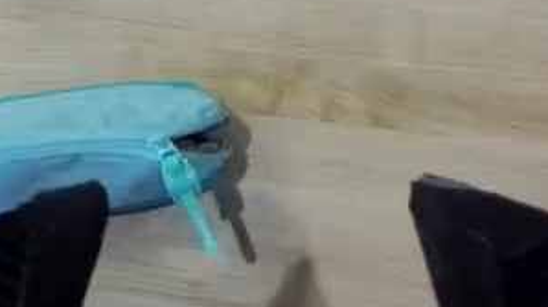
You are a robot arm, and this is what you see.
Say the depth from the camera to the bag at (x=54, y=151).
0.385 metres.

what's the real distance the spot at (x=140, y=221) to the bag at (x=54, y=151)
0.099 metres.

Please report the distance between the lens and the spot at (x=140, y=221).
0.464 metres.

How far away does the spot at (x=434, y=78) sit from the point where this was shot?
0.467 metres.

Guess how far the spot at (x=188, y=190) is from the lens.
0.378 metres.

